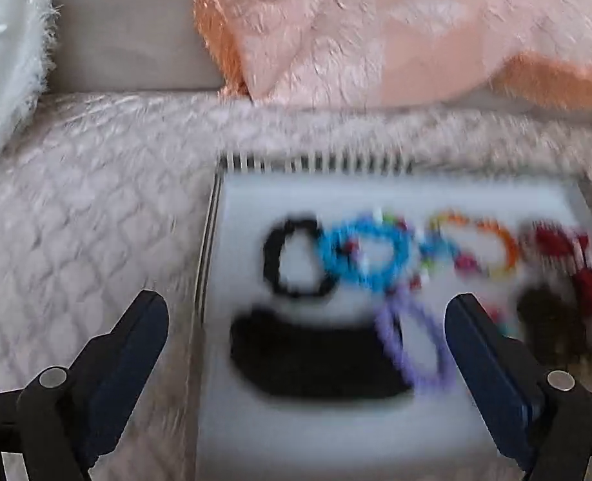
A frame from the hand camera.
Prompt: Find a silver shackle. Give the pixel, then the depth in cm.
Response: not in this picture

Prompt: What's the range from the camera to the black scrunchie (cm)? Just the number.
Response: 27.7

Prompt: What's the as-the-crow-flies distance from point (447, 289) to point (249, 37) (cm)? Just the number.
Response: 28.5

